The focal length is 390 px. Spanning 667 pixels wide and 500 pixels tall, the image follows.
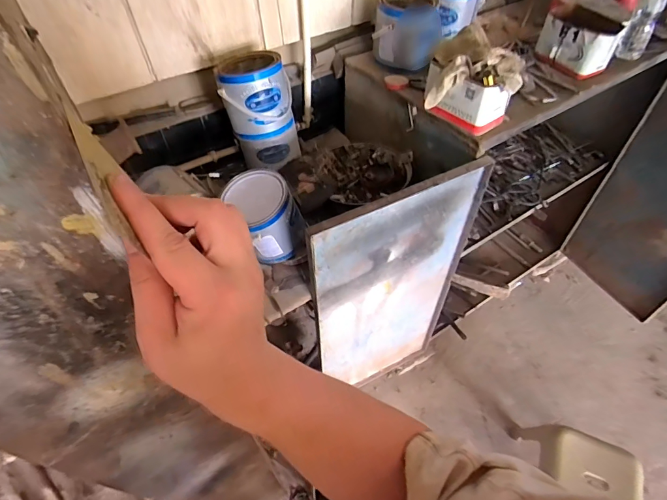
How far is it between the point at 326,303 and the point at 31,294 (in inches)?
29.69

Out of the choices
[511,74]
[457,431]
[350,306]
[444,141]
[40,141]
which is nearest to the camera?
[40,141]

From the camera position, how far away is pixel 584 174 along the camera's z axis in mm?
1576

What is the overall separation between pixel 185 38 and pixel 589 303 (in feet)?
6.40

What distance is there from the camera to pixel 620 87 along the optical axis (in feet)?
4.60

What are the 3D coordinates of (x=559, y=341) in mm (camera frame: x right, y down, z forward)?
(1021, 411, 1777)

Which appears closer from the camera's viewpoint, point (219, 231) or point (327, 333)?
point (219, 231)

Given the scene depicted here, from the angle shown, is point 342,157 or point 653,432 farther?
point 653,432

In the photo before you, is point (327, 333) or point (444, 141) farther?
point (327, 333)

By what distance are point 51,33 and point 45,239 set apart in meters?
0.79

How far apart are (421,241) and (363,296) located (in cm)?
21.1

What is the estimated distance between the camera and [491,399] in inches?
62.70

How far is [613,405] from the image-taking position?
1.61 m

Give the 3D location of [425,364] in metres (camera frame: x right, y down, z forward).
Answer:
(0.397, 0.496, 1.706)

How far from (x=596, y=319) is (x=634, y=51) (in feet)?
3.91

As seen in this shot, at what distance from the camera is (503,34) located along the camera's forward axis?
4.180 ft

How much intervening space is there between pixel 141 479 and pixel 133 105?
895 millimetres

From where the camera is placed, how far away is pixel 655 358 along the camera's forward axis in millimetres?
1719

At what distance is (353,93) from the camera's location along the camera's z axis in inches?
45.82

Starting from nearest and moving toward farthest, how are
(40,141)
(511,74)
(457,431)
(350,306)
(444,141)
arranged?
1. (40,141)
2. (511,74)
3. (444,141)
4. (350,306)
5. (457,431)

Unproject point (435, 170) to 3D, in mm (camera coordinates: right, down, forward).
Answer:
(267, -209, 1028)

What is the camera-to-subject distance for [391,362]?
5.185 ft

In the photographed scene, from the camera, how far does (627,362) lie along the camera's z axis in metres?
1.71
